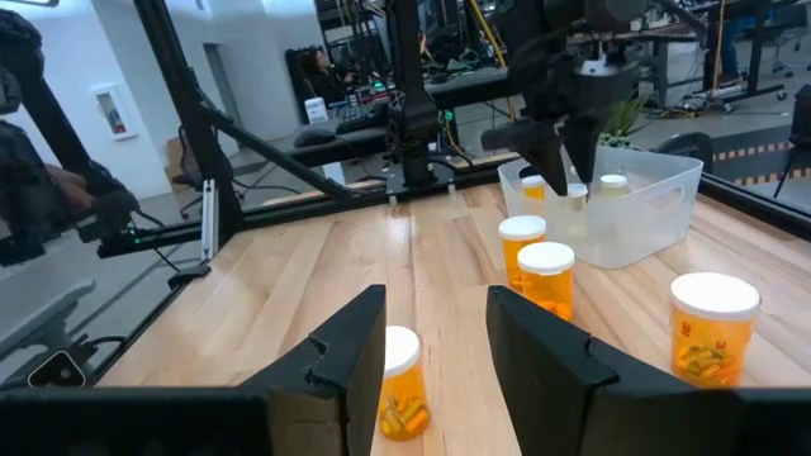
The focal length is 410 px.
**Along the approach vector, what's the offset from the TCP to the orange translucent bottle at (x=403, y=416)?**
11.7 cm

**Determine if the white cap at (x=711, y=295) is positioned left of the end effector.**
no

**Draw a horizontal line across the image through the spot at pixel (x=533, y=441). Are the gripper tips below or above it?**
above

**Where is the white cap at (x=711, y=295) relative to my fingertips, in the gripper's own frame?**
18.2 cm to the right, 7.2 cm down, 12.8 cm forward

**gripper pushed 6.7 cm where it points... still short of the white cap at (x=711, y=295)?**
yes

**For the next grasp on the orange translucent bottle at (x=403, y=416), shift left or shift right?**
left

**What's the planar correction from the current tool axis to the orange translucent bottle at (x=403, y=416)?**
1.0 cm to the left, 15.7 cm down

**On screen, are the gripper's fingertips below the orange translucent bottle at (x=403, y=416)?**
no

